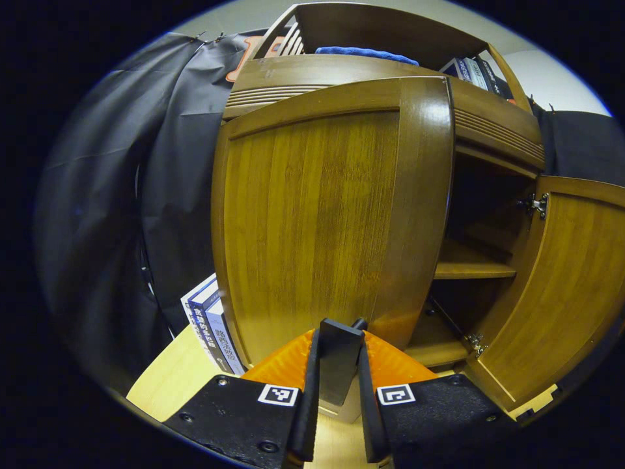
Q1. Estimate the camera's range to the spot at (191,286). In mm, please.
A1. Maybe 617 mm.

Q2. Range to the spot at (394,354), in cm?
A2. 9.4 cm from the camera.

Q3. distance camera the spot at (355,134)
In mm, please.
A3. It's 133 mm away.

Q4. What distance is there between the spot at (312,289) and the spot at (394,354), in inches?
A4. 3.9 in or so.

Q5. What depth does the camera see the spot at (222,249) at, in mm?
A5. The spot at (222,249) sits about 254 mm away.

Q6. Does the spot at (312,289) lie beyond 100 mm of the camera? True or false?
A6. true

